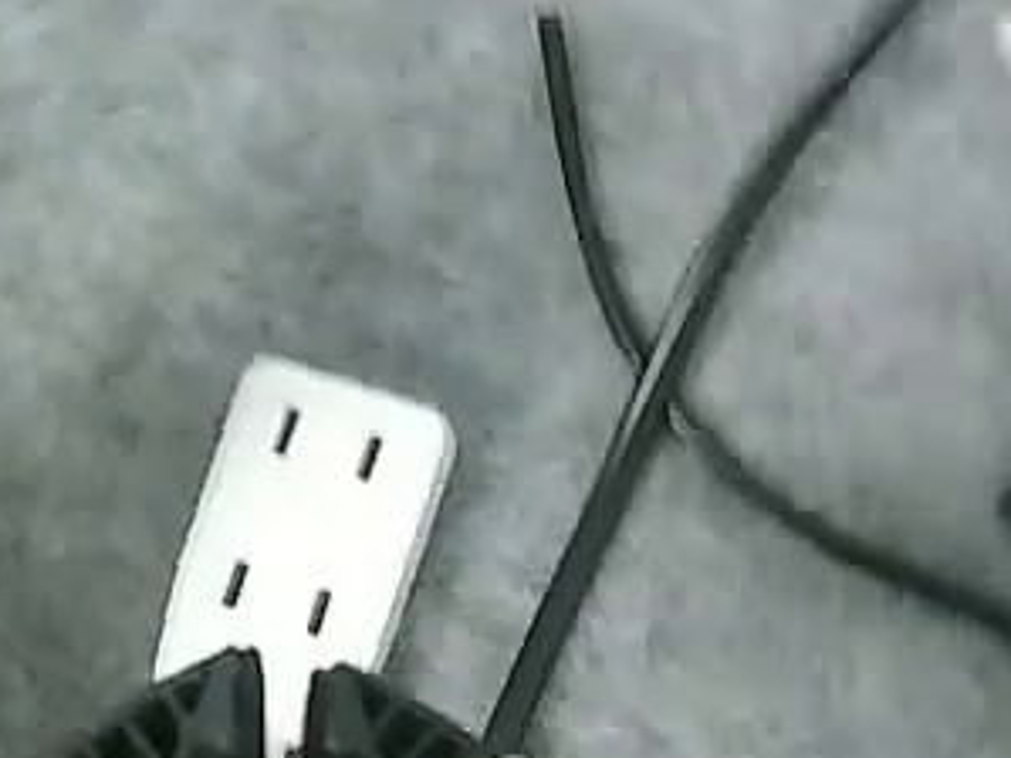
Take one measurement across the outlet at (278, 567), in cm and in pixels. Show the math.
Actual span ≈ 3.1 cm
Edge pixels: (186, 537), (401, 608)
Apparent span = sqrt((401 - 186)^2 + (608 - 537)^2) = 226 px
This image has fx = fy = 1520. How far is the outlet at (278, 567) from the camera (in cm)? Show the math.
Depth = focal length * actual span / apparent span = 1520 * 3.1 / 226 = 20.8 cm
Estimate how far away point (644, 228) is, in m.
0.225
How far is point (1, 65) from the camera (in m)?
0.241
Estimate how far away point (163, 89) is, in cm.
23.7
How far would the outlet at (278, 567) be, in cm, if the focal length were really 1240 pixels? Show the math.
Depth = focal length * actual span / apparent span = 1240 * 3.1 / 226 = 17.0 cm
